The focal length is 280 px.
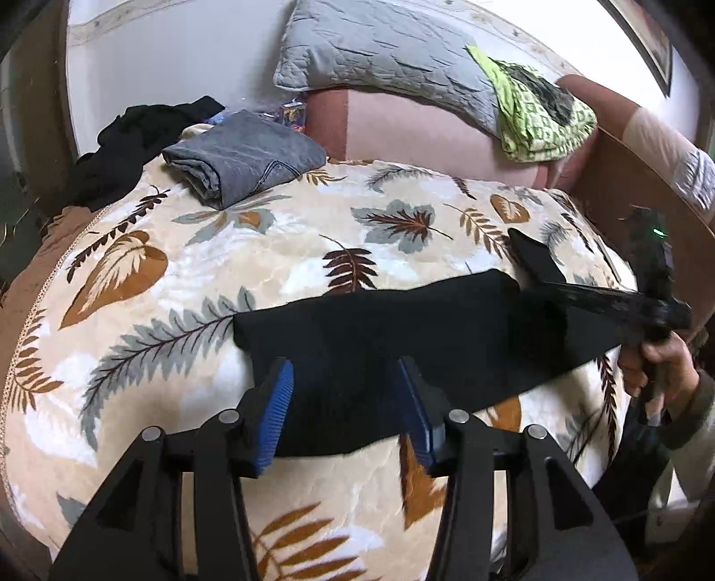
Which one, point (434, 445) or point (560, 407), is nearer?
point (434, 445)

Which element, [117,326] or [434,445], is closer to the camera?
[434,445]

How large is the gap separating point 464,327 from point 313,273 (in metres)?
0.17

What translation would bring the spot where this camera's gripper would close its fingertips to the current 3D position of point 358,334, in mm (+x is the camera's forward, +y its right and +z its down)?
(100, 13, 0)

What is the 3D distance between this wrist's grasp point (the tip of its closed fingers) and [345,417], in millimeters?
84

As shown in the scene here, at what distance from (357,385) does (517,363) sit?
0.580 ft

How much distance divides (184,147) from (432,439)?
522 mm

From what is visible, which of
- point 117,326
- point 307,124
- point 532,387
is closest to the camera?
point 117,326

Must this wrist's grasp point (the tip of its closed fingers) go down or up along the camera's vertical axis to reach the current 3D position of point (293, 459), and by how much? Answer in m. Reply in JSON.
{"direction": "down", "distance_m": 0.085}

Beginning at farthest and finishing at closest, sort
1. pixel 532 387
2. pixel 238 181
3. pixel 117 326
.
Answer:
pixel 238 181 → pixel 532 387 → pixel 117 326

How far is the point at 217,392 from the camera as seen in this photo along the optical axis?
19.1 centimetres

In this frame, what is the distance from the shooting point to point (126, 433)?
0.15m

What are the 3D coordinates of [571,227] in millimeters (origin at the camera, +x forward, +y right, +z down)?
(542, 620, -175)

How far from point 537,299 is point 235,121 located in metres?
0.60

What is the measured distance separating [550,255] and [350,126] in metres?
0.51

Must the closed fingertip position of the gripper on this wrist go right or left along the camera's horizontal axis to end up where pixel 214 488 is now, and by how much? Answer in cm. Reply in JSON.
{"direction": "left", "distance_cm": 3.0}

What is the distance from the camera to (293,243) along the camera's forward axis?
0.33 meters

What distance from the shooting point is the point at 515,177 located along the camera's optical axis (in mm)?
665

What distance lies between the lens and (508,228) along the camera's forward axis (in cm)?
46.2

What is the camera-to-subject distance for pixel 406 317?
24.8 centimetres

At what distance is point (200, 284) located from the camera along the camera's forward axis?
257 millimetres

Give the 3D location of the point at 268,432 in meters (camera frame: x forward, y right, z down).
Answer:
(0.075, -0.023, 0.043)

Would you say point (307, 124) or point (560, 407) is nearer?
point (560, 407)

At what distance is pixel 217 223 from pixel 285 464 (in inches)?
11.90

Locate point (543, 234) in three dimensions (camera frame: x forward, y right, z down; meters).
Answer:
(0.483, 0.441, -0.127)

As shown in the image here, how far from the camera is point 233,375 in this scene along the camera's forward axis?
0.20 metres

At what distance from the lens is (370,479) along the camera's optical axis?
0.17 meters
